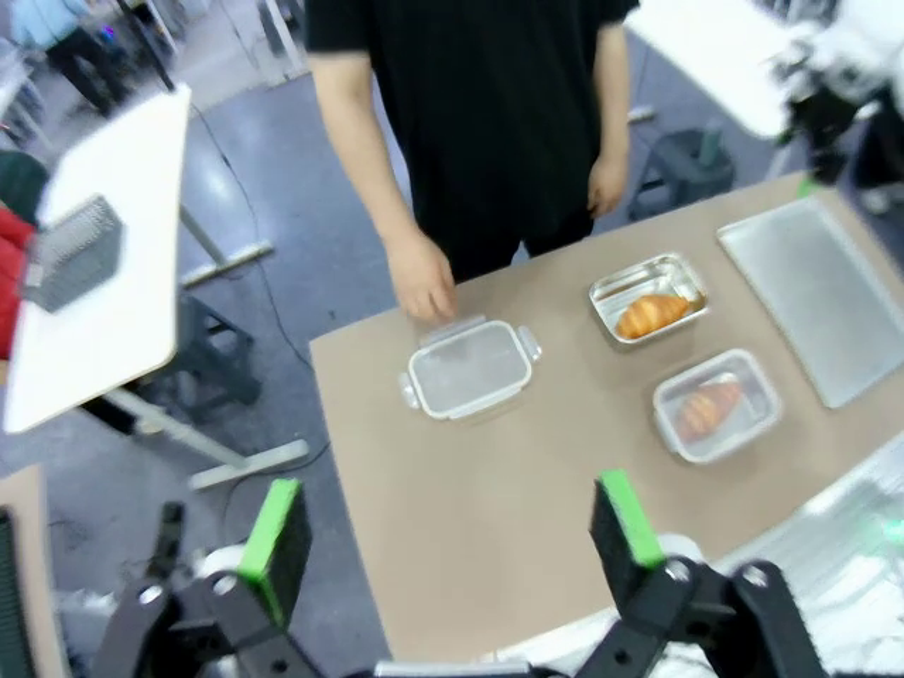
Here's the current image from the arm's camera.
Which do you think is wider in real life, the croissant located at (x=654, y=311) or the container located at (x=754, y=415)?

The container

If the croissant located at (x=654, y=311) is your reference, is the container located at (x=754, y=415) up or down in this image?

Down

